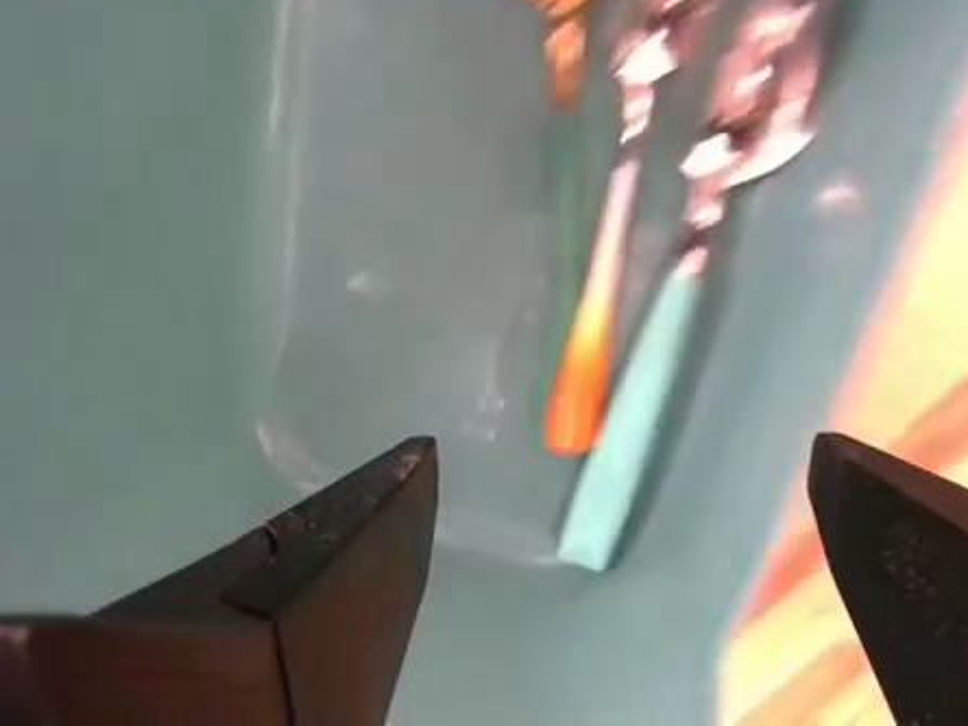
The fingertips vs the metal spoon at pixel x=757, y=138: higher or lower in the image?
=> Lower.
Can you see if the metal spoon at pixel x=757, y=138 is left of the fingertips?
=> No.
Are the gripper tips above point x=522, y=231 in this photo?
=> No.
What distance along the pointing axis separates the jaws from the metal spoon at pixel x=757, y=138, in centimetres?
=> 11.4 centimetres.
